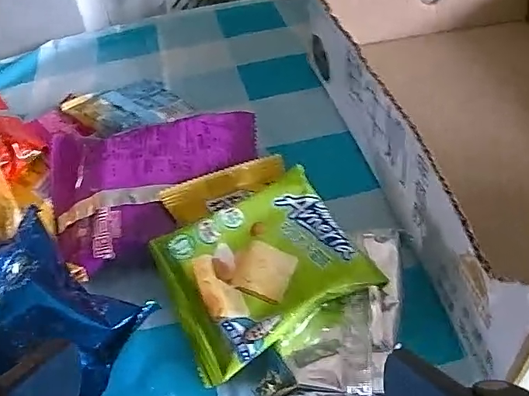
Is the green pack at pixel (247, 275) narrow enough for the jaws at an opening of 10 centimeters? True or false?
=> true
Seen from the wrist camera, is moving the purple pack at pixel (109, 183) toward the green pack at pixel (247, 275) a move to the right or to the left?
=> right
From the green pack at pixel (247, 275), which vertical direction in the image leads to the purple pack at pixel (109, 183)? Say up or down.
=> up
